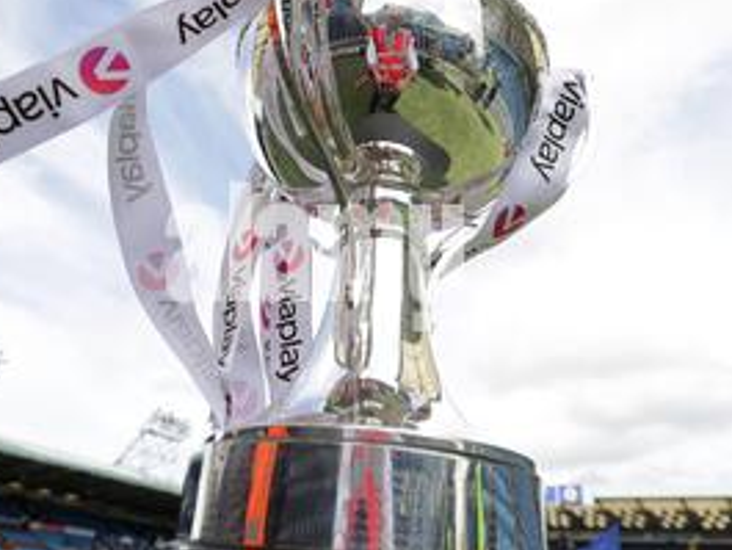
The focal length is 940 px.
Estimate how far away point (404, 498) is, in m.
0.535
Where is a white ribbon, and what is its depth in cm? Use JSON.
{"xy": [15, 117], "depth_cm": 63.6}
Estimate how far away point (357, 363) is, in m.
0.649
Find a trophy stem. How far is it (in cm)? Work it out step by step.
Pixel: (377, 313)
Edges: (366, 424), (393, 147)
Size in the image = sqrt((393 - 366)^2 + (424 - 147)^2) = 278 px
Real size: about 19.6 cm
Distance from the camera = focal length * real size / size in the image = 940 * 19.6 / 278 = 66.3 cm
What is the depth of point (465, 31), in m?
0.705
